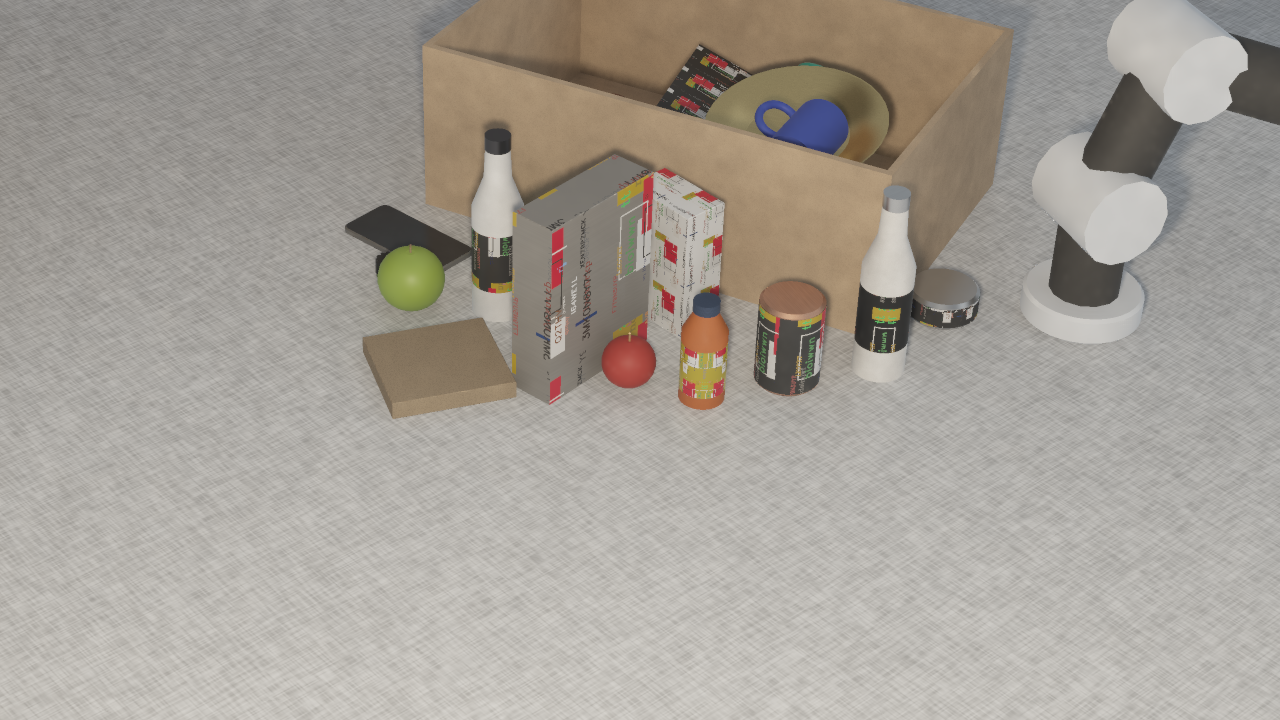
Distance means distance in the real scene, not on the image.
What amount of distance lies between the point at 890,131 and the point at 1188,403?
59.9 cm

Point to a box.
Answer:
(682, 249)

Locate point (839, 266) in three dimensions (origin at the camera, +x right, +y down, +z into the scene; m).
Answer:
(0.227, -0.107, 2.742)

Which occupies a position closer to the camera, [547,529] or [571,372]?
[547,529]

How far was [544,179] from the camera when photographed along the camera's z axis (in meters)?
2.876

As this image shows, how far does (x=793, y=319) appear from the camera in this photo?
2.613 meters

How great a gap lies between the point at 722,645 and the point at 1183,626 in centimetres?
46.1

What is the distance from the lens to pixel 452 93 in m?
2.873

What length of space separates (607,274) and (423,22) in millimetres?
877

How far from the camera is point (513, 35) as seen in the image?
10.005 ft

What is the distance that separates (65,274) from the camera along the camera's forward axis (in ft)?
9.277

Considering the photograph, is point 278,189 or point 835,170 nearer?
point 835,170

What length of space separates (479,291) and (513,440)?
24.0 centimetres

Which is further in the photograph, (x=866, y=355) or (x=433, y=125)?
(x=433, y=125)

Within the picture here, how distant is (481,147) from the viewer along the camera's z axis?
9.499ft

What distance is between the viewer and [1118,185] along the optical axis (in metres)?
2.669

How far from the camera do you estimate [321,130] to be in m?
3.122

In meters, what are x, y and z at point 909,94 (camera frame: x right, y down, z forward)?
(0.341, -0.336, 3.046)
